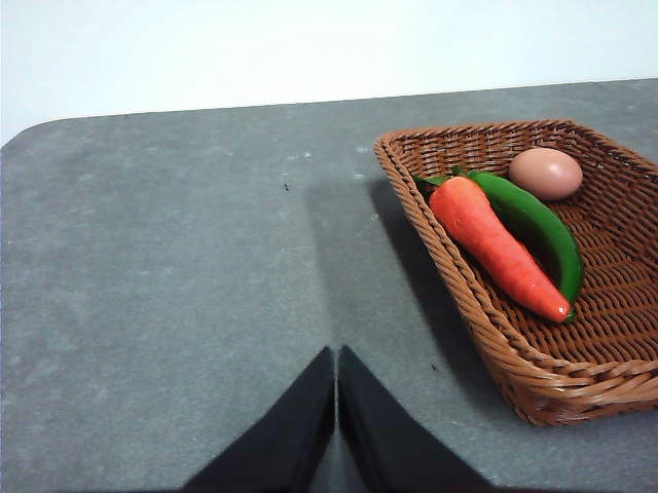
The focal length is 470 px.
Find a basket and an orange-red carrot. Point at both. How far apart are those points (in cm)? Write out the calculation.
Basket: at (588, 369), depth ≈ 18.7 cm
Orange-red carrot: at (460, 204), depth ≈ 33.8 cm
Gap in the image plane ≈ 8.0 cm
Depth gap = 33.8 - 18.7 = 15.1 cm
Distance = √(gap in the image plane² + depth gap²) = √(8.0² + 15.1²) = 17.1 cm
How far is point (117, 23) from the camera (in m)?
0.615
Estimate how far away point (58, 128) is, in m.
0.657
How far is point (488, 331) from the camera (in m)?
0.211
